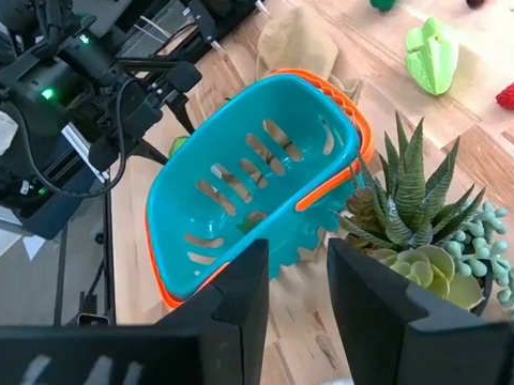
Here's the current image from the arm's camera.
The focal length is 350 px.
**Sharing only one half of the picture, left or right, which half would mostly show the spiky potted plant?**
Right

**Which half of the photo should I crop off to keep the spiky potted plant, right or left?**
Left

